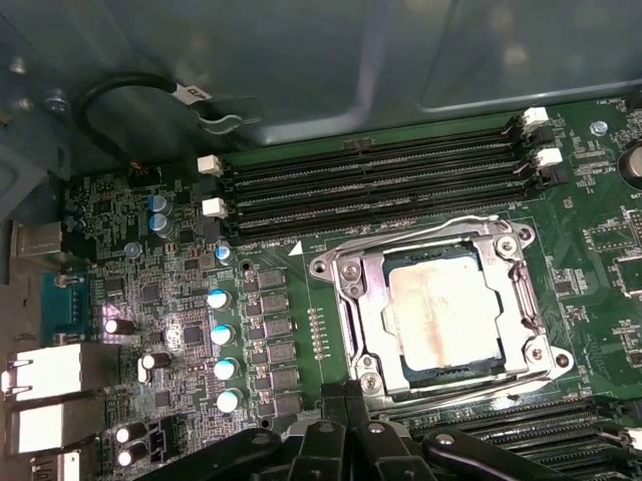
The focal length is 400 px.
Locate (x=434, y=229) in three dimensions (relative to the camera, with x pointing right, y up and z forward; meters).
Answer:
(0.052, 0.007, 0.179)

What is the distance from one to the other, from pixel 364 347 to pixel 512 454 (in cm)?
7.6

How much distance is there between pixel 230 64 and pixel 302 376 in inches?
4.89

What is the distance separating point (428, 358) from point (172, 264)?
0.117 m

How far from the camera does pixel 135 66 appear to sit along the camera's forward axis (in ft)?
0.439

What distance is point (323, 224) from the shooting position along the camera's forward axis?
181mm

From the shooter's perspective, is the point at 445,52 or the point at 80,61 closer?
the point at 80,61

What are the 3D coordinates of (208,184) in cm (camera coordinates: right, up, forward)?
(-4.7, 2.5, 16.9)

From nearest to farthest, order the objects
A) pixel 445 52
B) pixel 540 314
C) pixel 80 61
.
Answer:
pixel 80 61
pixel 445 52
pixel 540 314

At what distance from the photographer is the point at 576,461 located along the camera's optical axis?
15.3 centimetres

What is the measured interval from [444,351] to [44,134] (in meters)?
0.170

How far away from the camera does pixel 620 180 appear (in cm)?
18.7

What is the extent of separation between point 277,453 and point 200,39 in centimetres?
12.6

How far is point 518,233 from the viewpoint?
17.7 centimetres

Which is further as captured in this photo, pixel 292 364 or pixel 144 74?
pixel 292 364

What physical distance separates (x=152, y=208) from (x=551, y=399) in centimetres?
18.7

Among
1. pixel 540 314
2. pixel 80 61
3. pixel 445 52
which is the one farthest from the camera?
pixel 540 314

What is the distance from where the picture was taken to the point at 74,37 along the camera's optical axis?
4.65 inches

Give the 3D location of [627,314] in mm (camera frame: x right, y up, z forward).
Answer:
(135, -30, 172)

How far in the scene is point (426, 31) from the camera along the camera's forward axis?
13.9 cm

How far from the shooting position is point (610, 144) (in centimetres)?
19.2

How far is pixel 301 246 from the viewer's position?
179 mm
